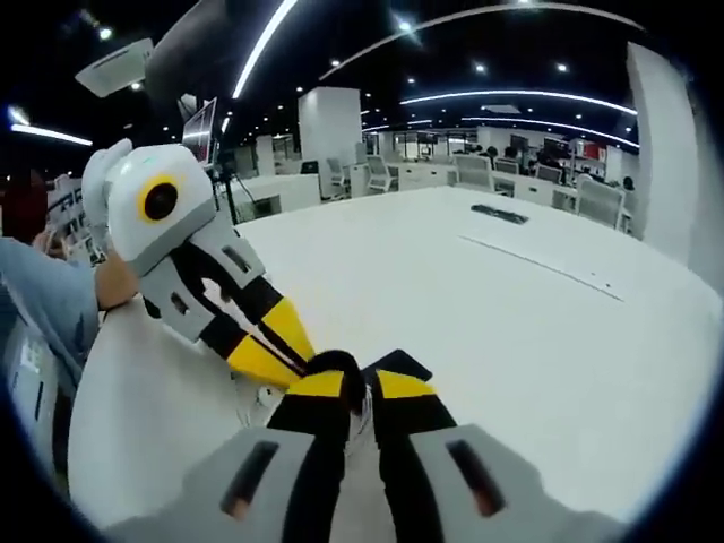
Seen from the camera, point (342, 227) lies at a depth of 60.9 cm.
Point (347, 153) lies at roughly 447.9 cm from the camera.
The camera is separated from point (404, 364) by 21.4 cm.
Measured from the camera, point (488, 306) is 28.3 cm away.
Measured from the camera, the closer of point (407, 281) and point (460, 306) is point (460, 306).
